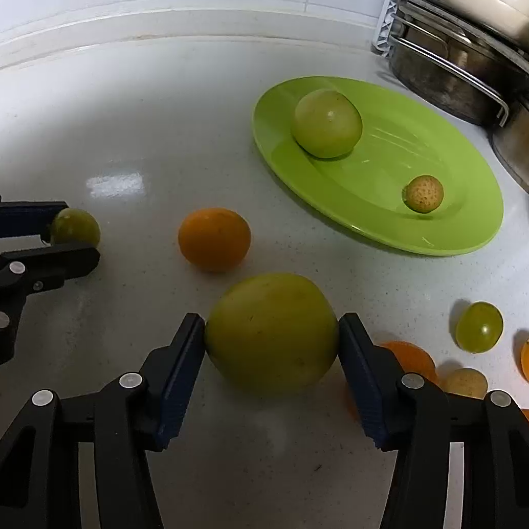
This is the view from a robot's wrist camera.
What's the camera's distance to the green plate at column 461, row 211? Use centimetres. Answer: The green plate at column 461, row 211 appears at a camera distance of 20.8 cm.
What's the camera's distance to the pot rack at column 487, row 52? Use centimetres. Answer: The pot rack at column 487, row 52 appears at a camera distance of 26.0 cm.
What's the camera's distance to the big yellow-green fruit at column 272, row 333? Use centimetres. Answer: The big yellow-green fruit at column 272, row 333 appears at a camera distance of 10.0 cm.
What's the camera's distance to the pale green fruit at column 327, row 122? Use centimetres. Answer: The pale green fruit at column 327, row 122 appears at a camera distance of 19.6 cm.
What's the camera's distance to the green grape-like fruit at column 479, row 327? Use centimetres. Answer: The green grape-like fruit at column 479, row 327 appears at a camera distance of 13.7 cm.
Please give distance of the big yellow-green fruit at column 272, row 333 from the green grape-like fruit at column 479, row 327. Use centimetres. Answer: As the crow flies, the big yellow-green fruit at column 272, row 333 to the green grape-like fruit at column 479, row 327 is 11.8 cm.
